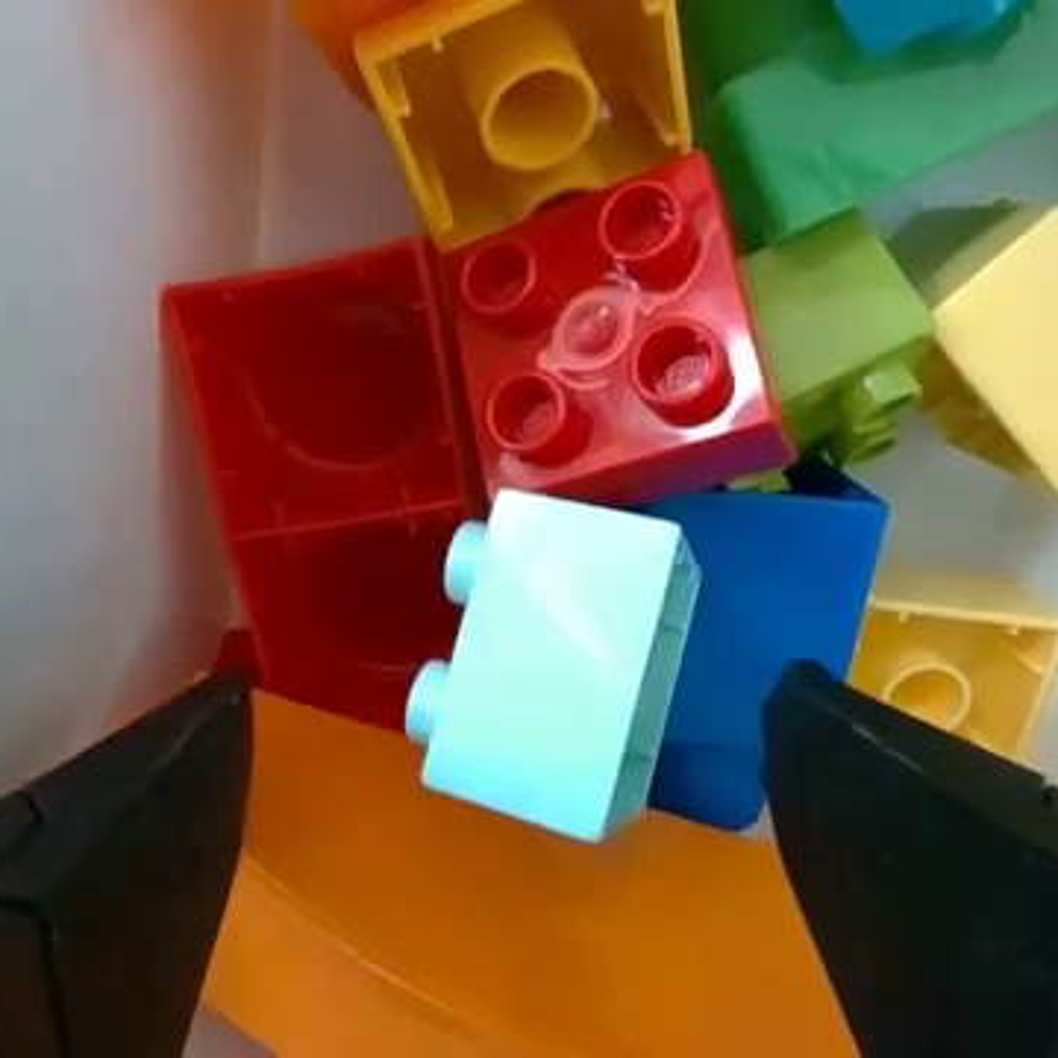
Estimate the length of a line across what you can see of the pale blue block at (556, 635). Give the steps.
Real span: about 3.1 cm
Edge pixels: (511, 814), (590, 504)
Span in pixels = sqrt((590 - 511)^2 + (814 - 504)^2) = 320 px
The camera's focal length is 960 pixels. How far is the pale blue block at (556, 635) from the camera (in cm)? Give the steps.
Distance = focal length * real span / span in pixels = 960 * 3.1 / 320 = 9.3 cm
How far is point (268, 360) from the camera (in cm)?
11.3
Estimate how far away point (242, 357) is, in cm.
11.3
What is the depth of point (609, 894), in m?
0.119
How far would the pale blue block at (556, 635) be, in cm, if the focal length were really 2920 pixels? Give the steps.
Distance = focal length * real span / span in pixels = 2920 * 3.1 / 320 = 28.3 cm
